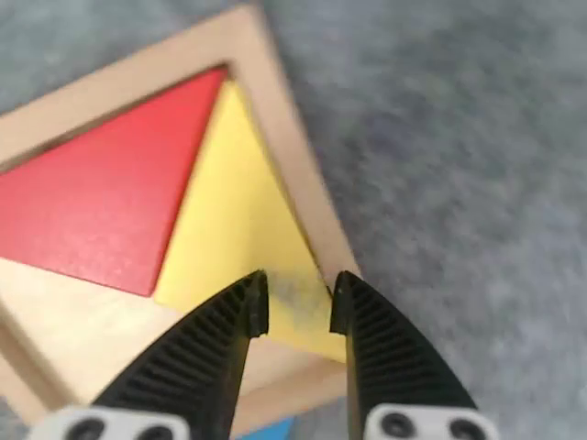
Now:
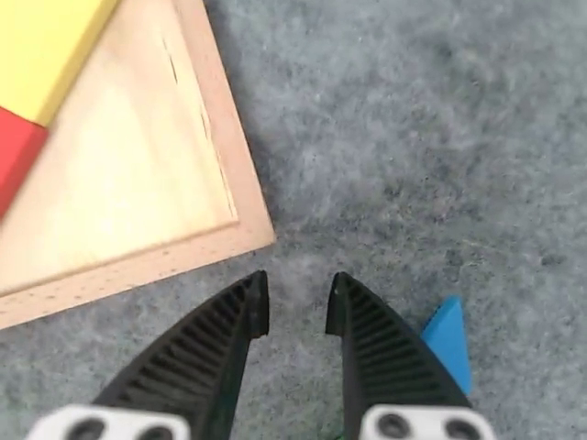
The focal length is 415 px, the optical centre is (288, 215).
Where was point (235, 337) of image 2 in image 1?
on the gripper
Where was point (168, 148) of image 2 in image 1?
out of view
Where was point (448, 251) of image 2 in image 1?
hidden
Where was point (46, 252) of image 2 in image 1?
out of view
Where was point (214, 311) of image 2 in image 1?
on the gripper
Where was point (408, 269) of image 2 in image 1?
hidden
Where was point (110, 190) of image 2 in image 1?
out of view
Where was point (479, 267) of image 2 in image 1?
hidden
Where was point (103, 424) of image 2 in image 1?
on the gripper
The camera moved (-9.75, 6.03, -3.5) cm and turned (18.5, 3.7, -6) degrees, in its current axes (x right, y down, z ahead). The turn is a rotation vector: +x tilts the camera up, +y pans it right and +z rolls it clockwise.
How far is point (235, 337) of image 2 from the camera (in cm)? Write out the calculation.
Same point in image 1: it moves with the camera, so can't triangulate
Depth ≈ 10.1 cm
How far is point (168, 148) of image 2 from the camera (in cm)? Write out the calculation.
Same point in image 1: out of view, so can't triangulate
Depth ≈ 14.6 cm
